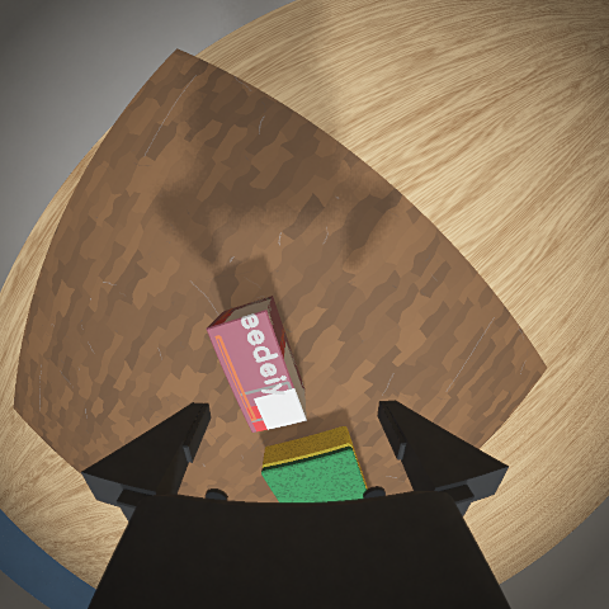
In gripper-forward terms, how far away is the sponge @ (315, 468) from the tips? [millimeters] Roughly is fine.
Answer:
~50 millimeters
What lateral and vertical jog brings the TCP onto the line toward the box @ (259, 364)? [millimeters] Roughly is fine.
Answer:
left by 18 millimeters and up by 2 millimeters
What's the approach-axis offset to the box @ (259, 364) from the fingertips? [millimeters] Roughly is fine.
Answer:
~42 millimeters
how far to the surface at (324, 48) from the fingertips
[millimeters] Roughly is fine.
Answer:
~227 millimeters
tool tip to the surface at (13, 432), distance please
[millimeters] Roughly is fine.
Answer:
~417 millimeters
